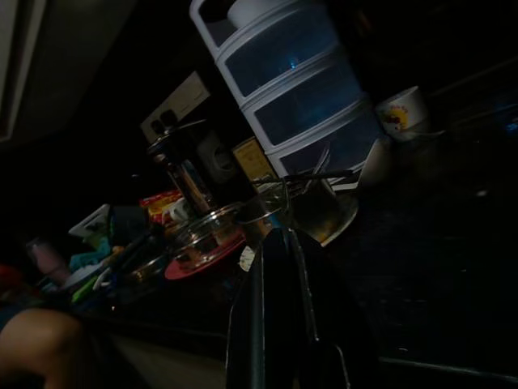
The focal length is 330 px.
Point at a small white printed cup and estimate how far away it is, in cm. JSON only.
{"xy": [403, 109], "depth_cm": 58.0}
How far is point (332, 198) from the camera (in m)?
0.403
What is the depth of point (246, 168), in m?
0.840
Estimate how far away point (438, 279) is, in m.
0.238
